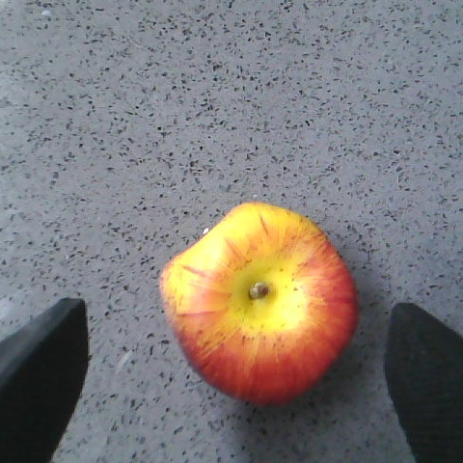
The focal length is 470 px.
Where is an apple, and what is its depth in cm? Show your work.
Pixel: (259, 304)
Opposite edges: (204, 234), (321, 376)
Size in the image = sqrt((321 - 204)**2 + (376 - 234)**2) = 184 px
Real size ~ 5.9 cm
Distance = focal length * real size / size in the image = 470 * 5.9 / 184 = 15.1 cm
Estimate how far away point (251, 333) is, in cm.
14.9
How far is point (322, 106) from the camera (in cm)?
24.2
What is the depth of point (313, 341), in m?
0.150
